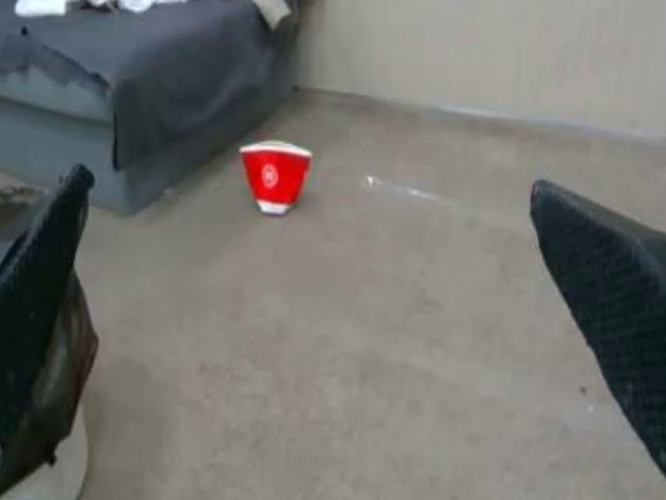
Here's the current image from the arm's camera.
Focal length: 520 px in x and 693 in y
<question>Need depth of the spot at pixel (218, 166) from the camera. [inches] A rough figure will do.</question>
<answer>49 inches</answer>
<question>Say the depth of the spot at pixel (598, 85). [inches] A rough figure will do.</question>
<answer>52 inches</answer>
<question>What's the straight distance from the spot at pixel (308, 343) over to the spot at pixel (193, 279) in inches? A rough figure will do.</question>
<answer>10 inches</answer>
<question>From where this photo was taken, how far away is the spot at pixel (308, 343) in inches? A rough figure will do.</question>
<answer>32 inches</answer>
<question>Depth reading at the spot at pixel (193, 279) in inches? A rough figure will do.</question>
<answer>37 inches</answer>
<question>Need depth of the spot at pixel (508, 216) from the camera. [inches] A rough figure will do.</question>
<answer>42 inches</answer>
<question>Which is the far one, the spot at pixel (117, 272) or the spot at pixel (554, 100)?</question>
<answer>the spot at pixel (554, 100)</answer>
